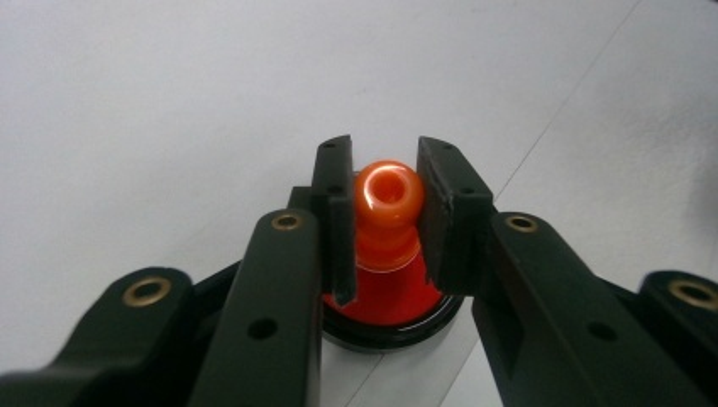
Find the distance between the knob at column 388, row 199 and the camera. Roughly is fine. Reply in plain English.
The estimated depth of the knob at column 388, row 199 from the camera is 10 cm.
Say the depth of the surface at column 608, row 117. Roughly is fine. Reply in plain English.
From the viewpoint of this photo, the surface at column 608, row 117 is 21 cm away.
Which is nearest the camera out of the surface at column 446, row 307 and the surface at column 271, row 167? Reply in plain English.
Of the surface at column 446, row 307 and the surface at column 271, row 167, the one in front from the camera's view is the surface at column 446, row 307.
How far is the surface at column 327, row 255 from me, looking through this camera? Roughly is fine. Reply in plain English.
Seen from the camera, the surface at column 327, row 255 lies at a depth of 8 cm.
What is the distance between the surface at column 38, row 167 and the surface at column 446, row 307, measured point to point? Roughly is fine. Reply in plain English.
The surface at column 446, row 307 lies at a distance from the surface at column 38, row 167 of about 16 cm.
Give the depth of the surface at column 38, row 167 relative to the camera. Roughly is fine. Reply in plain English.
From the lens, the surface at column 38, row 167 is about 14 cm away.
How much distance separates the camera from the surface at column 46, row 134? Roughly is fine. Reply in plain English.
Measured from the camera, the surface at column 46, row 134 is 15 cm away.
